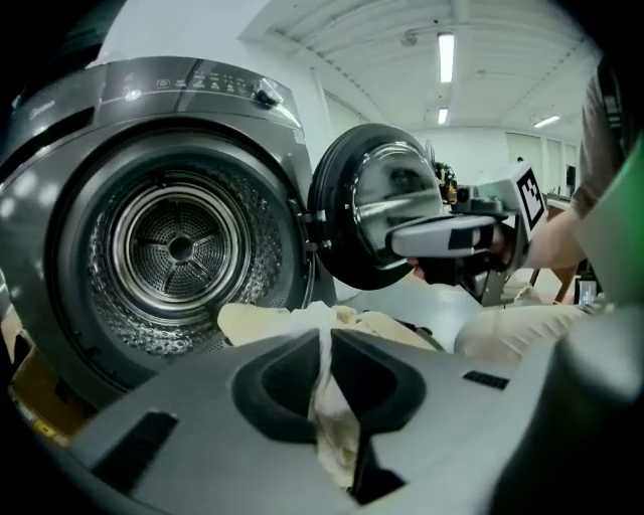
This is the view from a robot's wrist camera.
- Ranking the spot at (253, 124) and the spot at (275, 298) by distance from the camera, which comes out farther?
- the spot at (275, 298)
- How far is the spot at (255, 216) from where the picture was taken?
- about 57.4 centimetres
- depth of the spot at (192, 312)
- about 47.3 centimetres
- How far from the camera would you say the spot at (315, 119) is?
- about 145.5 centimetres
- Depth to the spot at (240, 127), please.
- about 17.8 centimetres
